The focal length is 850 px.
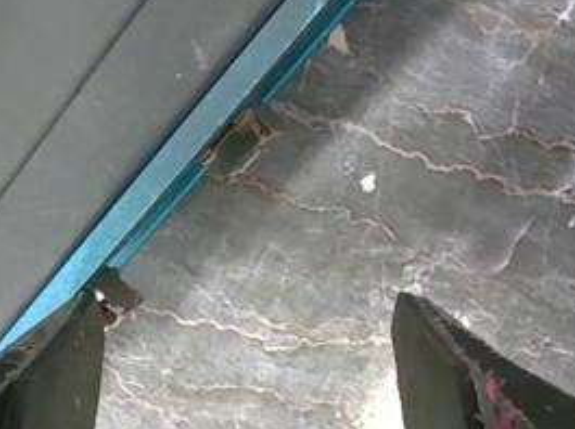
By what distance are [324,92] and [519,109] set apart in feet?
0.123

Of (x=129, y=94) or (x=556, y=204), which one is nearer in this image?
(x=129, y=94)

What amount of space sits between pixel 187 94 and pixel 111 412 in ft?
0.355

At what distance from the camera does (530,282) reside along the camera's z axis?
168 millimetres

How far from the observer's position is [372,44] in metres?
0.163

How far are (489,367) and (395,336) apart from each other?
0.038m

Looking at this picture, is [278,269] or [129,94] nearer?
[129,94]

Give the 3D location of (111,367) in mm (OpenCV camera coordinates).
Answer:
(-42, 37, 204)

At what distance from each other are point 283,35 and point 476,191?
0.202 ft

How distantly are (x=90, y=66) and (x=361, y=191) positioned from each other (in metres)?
0.064

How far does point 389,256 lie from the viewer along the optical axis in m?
0.175

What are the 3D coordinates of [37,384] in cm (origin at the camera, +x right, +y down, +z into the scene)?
(-3.1, 2.1, 10.5)

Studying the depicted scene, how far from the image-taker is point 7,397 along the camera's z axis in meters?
0.097

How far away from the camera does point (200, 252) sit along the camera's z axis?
0.616ft

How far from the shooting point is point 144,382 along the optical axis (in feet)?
0.664

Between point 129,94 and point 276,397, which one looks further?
point 276,397

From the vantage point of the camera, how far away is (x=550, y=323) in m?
0.169

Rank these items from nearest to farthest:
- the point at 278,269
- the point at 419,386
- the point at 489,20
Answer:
the point at 419,386 → the point at 489,20 → the point at 278,269

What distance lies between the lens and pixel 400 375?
0.460 ft

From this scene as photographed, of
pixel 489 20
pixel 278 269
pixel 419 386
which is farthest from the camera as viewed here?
pixel 278 269

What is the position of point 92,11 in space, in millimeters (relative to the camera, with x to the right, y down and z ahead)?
(-30, -31, 128)

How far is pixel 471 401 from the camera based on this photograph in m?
0.097

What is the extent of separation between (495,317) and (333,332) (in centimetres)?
3.4
